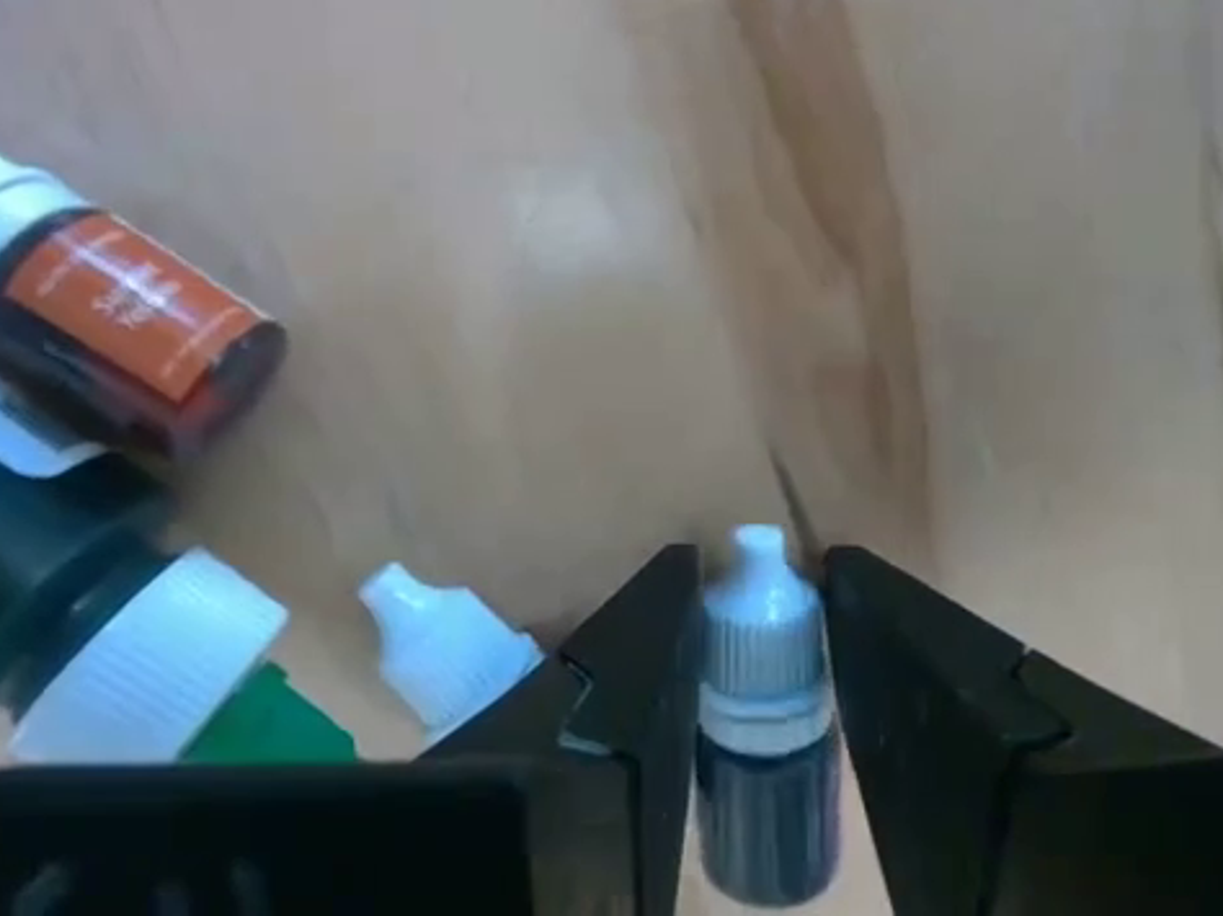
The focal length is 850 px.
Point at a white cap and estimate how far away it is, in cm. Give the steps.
Pixel: (122, 710)
Endpoints: (97, 635), (201, 728)
Apparent size = √((201 - 97)² + (728 - 635)²) = 140 px
Real size ≈ 1.4 cm
Depth = focal length × real size / apparent size = 850 × 1.4 / 140 = 8.5 cm
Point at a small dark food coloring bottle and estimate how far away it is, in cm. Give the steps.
Pixel: (89, 305)
Endpoints: (6, 358), (102, 211)
Apparent size = √((102 - 6)² + (358 - 211)²) = 176 px
Real size ≈ 1.8 cm
Depth = focal length × real size / apparent size = 850 × 1.8 / 176 = 8.7 cm
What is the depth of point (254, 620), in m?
0.097
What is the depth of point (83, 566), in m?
0.086
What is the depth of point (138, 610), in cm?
8.7
